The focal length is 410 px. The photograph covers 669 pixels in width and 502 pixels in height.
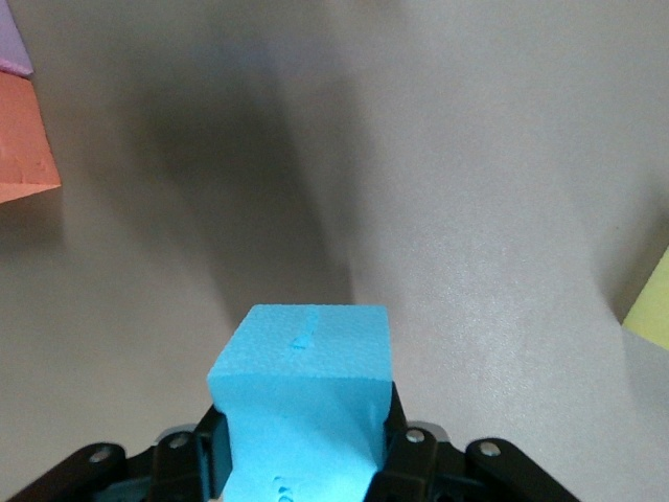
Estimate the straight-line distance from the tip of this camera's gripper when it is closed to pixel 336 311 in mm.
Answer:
37

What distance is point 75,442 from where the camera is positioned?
0.257m

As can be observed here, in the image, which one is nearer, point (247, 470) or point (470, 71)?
point (247, 470)

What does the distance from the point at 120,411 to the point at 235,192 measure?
0.156 meters

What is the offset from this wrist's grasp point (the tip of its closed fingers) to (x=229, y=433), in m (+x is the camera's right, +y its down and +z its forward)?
(-0.024, -0.001, -0.033)

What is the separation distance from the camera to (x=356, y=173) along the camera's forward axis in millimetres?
220

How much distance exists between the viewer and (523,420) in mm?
228

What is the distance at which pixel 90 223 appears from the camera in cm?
23.8

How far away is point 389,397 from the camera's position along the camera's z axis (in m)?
0.121

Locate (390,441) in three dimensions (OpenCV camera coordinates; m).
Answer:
(0.016, 0.056, 0.119)

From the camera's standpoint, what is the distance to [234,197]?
0.745ft

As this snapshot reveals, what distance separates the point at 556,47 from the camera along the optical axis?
20.3 cm

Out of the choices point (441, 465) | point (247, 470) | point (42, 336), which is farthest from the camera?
point (42, 336)

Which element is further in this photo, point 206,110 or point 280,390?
point 206,110

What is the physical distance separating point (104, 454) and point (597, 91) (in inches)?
10.07

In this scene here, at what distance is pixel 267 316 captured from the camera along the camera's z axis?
166 millimetres

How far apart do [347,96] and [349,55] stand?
21 mm

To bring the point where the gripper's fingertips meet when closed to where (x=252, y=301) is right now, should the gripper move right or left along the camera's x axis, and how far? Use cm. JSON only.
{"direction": "left", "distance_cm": 3.8}

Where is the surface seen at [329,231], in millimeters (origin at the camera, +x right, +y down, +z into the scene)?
(-4, -12, 225)

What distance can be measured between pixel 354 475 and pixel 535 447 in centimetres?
15.3

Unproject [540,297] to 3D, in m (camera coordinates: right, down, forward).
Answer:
(0.111, 0.024, 0.219)

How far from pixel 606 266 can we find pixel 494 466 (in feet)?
0.533

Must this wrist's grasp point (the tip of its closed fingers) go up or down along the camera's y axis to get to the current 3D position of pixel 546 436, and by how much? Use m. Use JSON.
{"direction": "down", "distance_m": 0.045}

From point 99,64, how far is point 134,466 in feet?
0.706

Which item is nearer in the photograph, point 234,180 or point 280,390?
point 280,390

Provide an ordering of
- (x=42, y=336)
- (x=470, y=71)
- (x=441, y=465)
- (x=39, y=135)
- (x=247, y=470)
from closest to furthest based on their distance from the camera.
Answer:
1. (x=441, y=465)
2. (x=247, y=470)
3. (x=470, y=71)
4. (x=39, y=135)
5. (x=42, y=336)

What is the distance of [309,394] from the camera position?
4.83 inches
